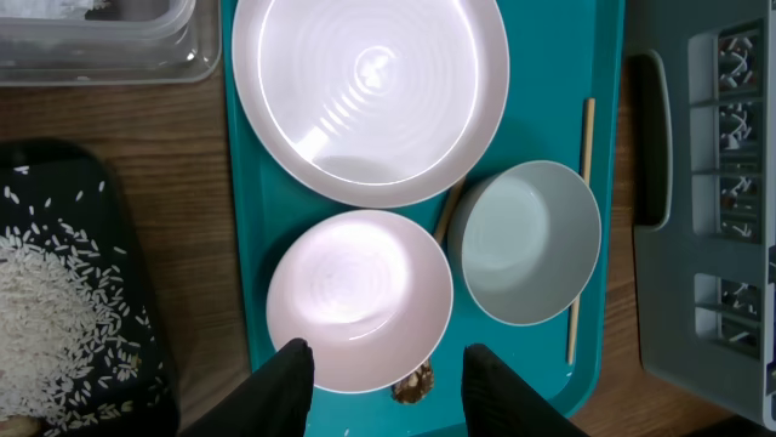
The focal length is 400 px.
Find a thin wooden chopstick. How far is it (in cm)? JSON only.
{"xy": [591, 101], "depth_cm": 32.8}
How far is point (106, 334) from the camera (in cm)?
24.3
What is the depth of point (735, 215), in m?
0.30
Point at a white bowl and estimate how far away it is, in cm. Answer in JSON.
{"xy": [372, 78], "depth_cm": 27.0}
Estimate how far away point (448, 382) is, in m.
0.33
